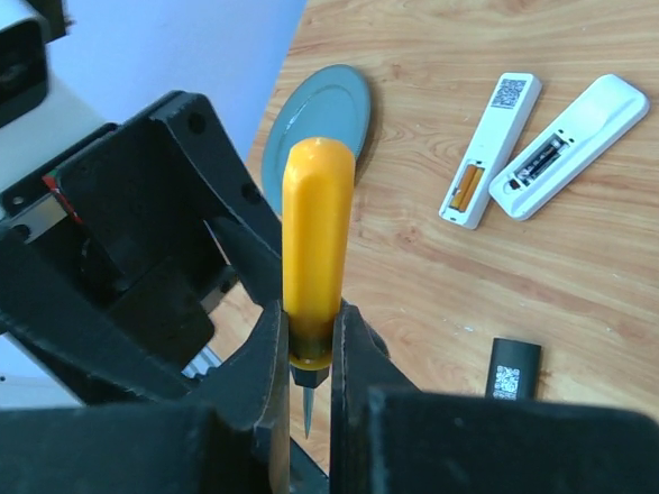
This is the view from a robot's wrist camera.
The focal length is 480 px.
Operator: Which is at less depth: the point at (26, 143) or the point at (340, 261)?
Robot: point at (340, 261)
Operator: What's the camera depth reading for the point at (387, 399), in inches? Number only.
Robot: 1.4
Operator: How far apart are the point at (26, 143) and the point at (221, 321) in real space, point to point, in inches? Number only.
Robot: 24.7
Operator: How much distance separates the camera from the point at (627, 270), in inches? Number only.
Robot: 14.3
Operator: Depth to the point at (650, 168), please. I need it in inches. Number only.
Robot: 14.5
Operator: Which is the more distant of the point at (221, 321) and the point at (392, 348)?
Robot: point at (221, 321)
